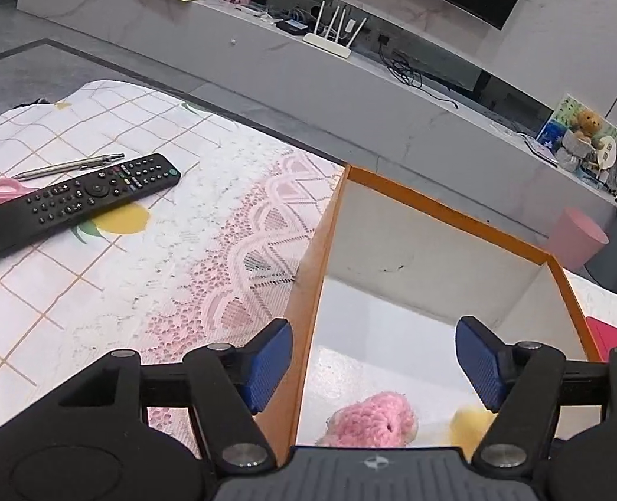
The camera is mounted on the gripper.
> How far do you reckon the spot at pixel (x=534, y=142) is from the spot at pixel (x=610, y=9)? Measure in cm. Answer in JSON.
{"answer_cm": 73.5}
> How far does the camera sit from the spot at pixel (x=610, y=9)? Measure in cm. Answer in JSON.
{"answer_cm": 139.0}
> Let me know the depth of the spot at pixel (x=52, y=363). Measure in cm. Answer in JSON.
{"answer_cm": 25.0}
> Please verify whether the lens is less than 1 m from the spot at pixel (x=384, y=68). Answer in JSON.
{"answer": false}
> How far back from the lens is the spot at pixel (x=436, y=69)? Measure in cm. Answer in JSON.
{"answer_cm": 174.8}
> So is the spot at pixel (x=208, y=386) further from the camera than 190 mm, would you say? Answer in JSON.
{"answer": false}
